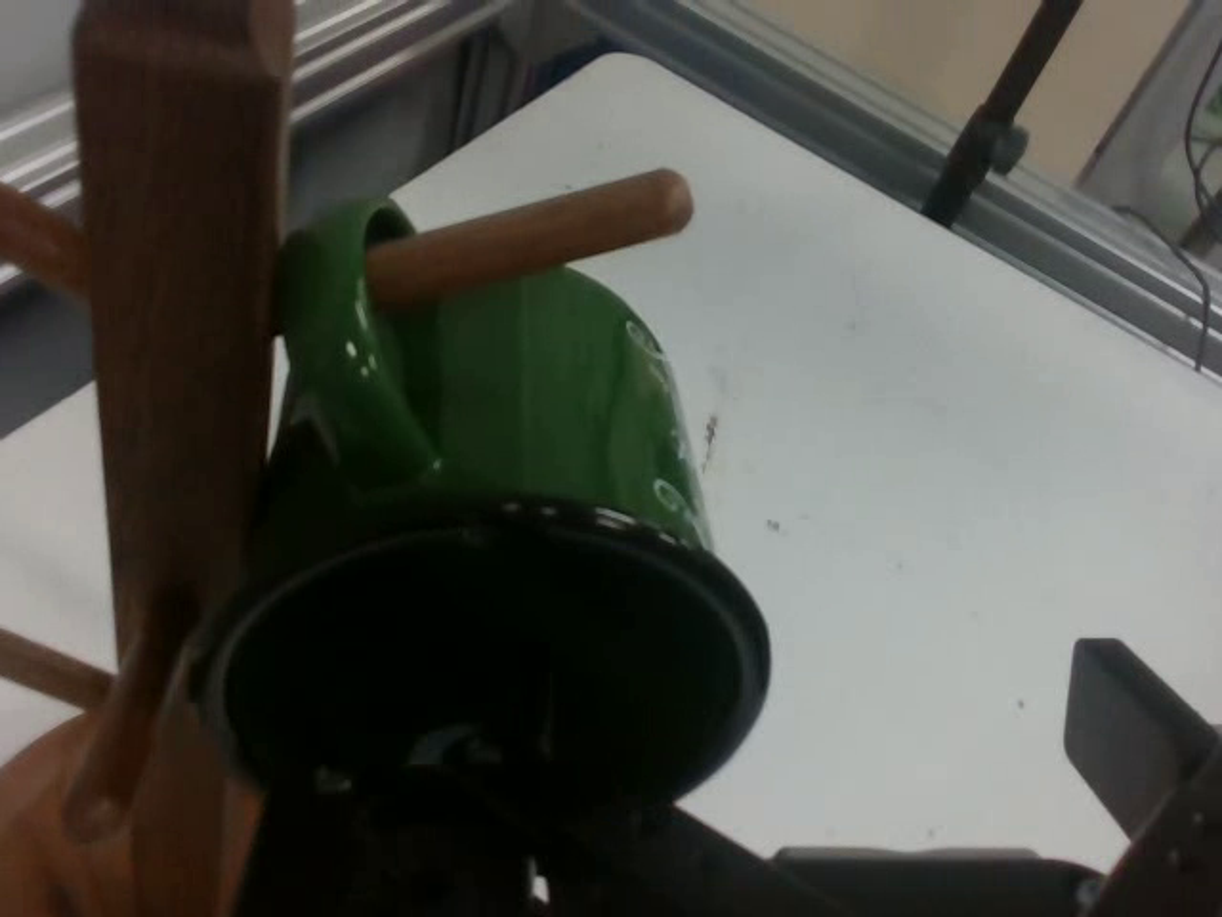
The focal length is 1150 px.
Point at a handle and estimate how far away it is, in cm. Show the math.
Location: (346, 371)
Edge pixels: (338, 211), (370, 488)
Size in pixels = sqrt((370 - 338)^2 + (488 - 211)^2) = 279 px
True size: about 4.2 cm
Distance from the camera = focal length * true size / size in pixels = 1150 * 4.2 / 279 = 17.3 cm
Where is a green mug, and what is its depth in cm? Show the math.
Location: (485, 572)
Edge pixels: (265, 482), (730, 572)
Size in pixels = sqrt((730 - 265)^2 + (572 - 482)^2) = 474 px
True size: about 7.6 cm
Distance from the camera = focal length * true size / size in pixels = 1150 * 7.6 / 474 = 18.4 cm
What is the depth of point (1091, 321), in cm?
74.3
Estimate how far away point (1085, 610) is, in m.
0.572
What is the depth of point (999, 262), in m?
0.760
